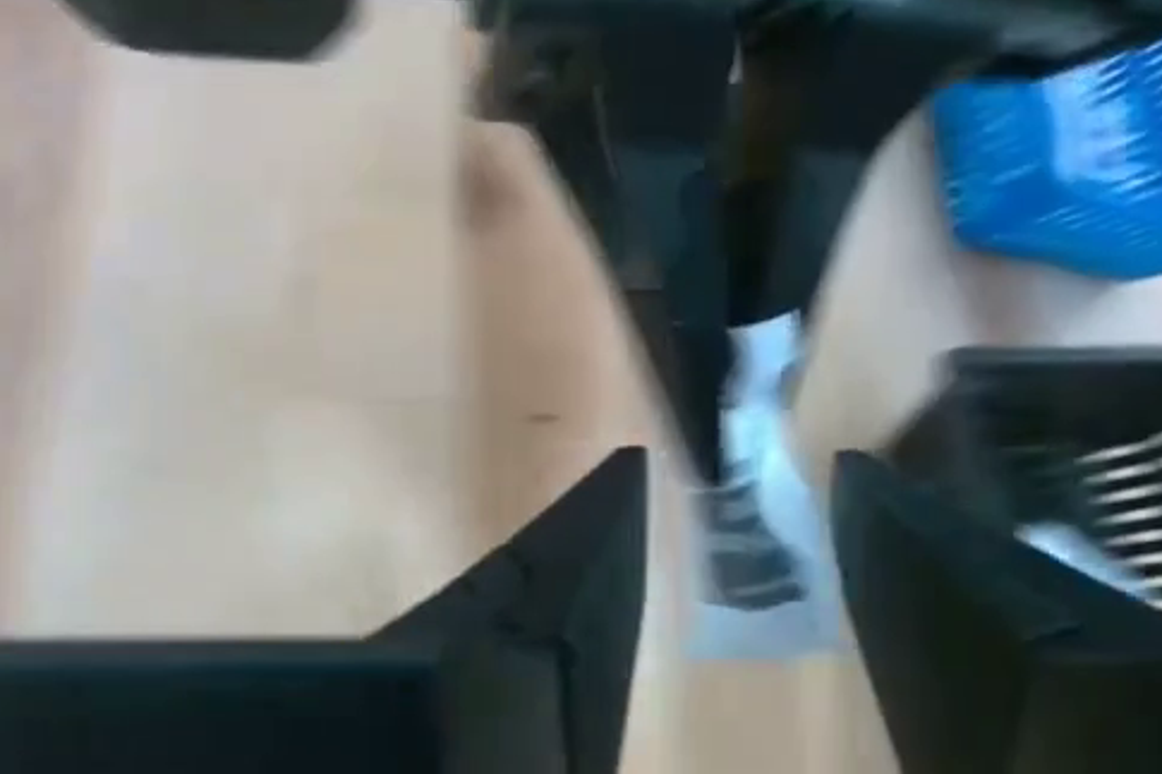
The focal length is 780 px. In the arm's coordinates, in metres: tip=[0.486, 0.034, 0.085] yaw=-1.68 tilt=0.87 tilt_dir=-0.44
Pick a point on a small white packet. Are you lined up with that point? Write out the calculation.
Small white packet: pixel (765, 566)
Where the gripper would land if it went straight down: (674, 514)
Offset right in the image: about 0.016 m
Offset up in the image: about -0.007 m
Image right, in the arm's axes = (cos(yaw), sin(yaw)) = (cos(-1.68), sin(-1.68)) = (-0.109, -0.994)
Image up, in the arm's axes = (-sin(yaw), cos(yaw)) = (0.994, -0.109)
Move = offset right * image right + offset up * image up = 0.016 * (-0.109, -0.994) + (-0.007) * (0.994, -0.109) = (-0.009, -0.015) m
Target = tip + move = (0.486, 0.034) + (-0.009, -0.015) = (0.477, 0.019) m
Distance to move = sqrt((-0.009)^2 + (-0.015)^2) = 0.017 m
Lined up (within 0.02 m)? 0.017 < 0.02, so yes
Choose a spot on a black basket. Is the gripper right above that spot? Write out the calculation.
Black basket: pixel (1079, 437)
Where the gripper would land if it went straight down: (674, 514)
Offset right in the image: about 0.167 m
Offset up in the image: about 0.053 m
Image right, in the arm's axes = (cos(yaw), sin(yaw)) = (cos(-1.68), sin(-1.68)) = (-0.109, -0.994)
Image up, in the arm's axes = (-sin(yaw), cos(yaw)) = (0.994, -0.109)
Move = offset right * image right + offset up * image up = 0.167 * (-0.109, -0.994) + 0.053 * (0.994, -0.109) = (0.034, -0.172) m
Target = tip + move = (0.486, 0.034) + (0.034, -0.172) = (0.520, -0.138) m
Distance to move = sqrt(0.034^2 + (-0.172)^2) = 0.175 m
Lined up (within 0.02 m)? 0.175 >= 0.02, so no
